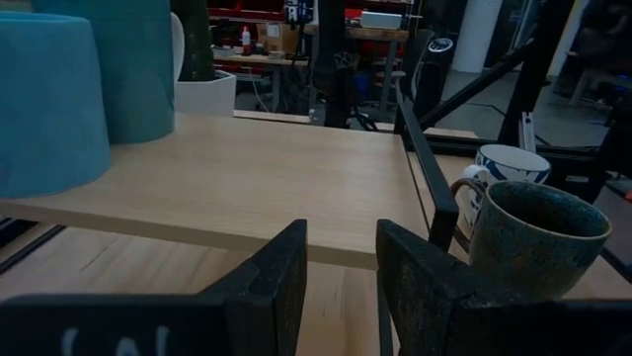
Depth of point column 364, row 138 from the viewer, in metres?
0.317 metres.
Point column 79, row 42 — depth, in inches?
6.8 inches.
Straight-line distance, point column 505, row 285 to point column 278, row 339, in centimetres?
30.8 centimetres.
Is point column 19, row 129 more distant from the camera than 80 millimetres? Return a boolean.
True
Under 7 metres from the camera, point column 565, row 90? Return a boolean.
True
